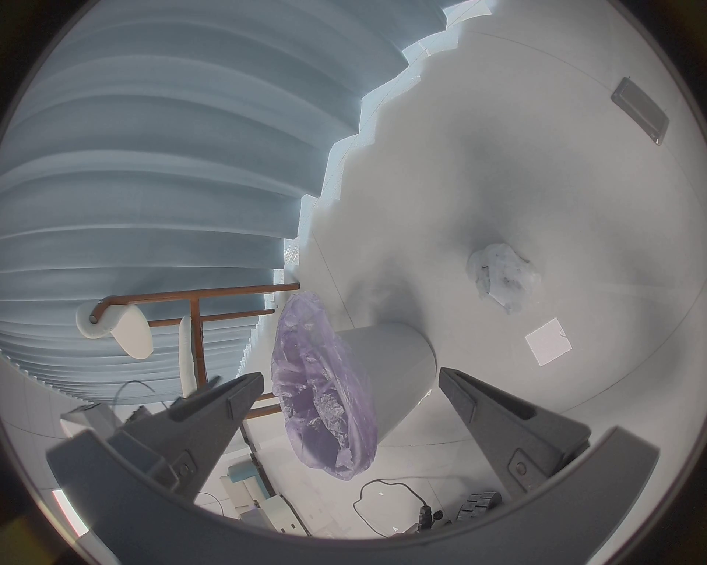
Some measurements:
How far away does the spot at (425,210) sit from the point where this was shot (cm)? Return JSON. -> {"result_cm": 34.9}
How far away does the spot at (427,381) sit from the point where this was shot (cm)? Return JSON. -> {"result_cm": 31.1}
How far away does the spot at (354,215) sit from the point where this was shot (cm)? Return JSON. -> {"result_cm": 49.9}
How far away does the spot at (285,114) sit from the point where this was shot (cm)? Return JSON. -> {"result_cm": 36.9}
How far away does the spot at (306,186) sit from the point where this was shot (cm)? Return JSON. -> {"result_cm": 52.7}
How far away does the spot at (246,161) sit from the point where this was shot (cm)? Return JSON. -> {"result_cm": 39.1}
